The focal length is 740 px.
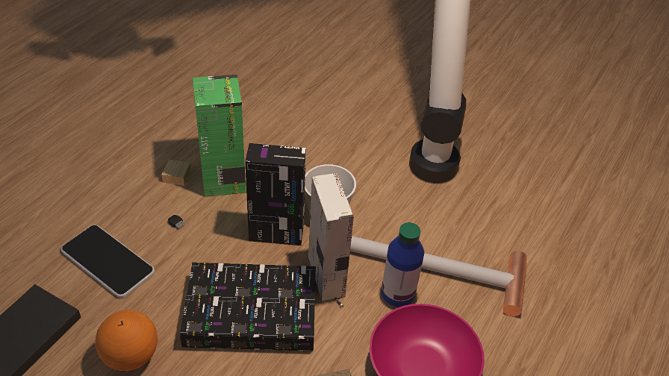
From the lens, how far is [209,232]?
3.946 ft

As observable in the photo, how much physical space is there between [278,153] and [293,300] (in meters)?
0.217

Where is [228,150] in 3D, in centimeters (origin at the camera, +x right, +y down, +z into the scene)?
(-17.1, -6.1, 119.1)

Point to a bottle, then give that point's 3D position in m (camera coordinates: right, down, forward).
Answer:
(403, 266), at (0.099, 0.112, 1.050)

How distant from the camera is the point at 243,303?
1.069 m

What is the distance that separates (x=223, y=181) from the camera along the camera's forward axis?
1240 millimetres

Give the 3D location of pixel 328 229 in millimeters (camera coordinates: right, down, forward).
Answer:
(-9, 56, 1001)

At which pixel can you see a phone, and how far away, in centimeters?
[107, 261], 114.0 centimeters

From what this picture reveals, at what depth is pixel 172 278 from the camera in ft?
3.719

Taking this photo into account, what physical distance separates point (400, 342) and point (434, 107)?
15.56 inches

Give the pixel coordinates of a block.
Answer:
[176,172]

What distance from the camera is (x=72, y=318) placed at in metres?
1.057

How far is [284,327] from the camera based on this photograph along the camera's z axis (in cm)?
104.4

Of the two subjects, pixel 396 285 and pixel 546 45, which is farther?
pixel 546 45

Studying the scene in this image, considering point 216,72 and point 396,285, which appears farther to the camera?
point 216,72

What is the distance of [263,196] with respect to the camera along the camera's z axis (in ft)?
3.661

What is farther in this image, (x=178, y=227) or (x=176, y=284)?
(x=178, y=227)

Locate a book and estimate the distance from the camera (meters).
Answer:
[249, 306], 1.065 meters

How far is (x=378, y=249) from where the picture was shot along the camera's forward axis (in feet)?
3.826

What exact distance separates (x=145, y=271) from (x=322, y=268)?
277 mm

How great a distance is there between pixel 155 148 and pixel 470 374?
27.12 inches
